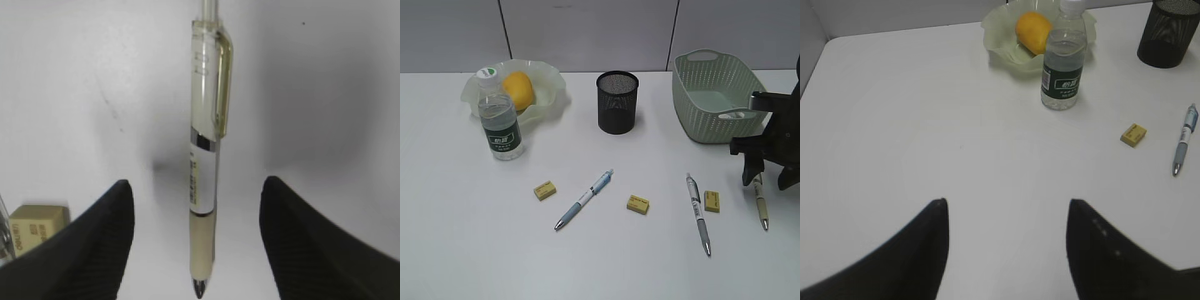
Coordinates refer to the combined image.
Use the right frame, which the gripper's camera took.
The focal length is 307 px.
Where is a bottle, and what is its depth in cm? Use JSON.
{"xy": [1064, 62], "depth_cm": 42.8}
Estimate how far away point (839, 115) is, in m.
0.513
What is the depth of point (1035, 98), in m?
0.518
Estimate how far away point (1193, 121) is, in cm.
45.4
